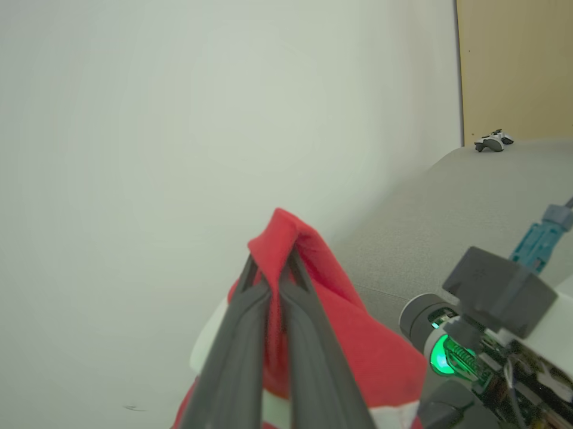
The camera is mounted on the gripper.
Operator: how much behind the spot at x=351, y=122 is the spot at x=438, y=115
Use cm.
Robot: 49
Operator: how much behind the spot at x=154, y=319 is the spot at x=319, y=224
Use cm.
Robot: 36
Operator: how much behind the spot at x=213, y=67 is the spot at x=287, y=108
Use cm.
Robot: 18
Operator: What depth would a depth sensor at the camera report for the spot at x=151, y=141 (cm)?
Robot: 67
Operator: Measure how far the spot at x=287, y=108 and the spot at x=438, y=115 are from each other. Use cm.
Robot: 114
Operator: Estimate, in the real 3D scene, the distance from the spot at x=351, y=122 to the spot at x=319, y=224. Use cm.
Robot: 44
